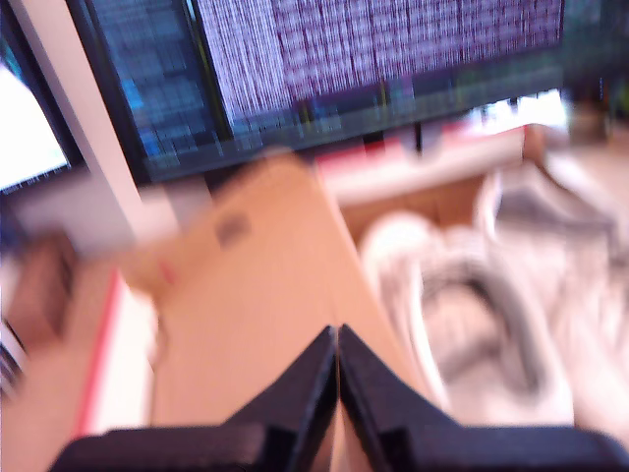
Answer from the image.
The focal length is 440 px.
Which would the camera see as farther away: the spot at (14, 454) or the spot at (455, 62)?
The spot at (455, 62)
How far does the white shoes near (461, 315) lie from the point of view of this shot?
About 11.7 inches
Depth of the spot at (56, 257) from the viewer?
About 18.6 inches
Find the depth of the spot at (363, 91).
About 16.9 inches
In this photo, does the spot at (380, 166) lie less than 7 inches from the point the shot was taken from?
No
Please report the distance between the lens and the spot at (201, 226).
About 17.0 inches
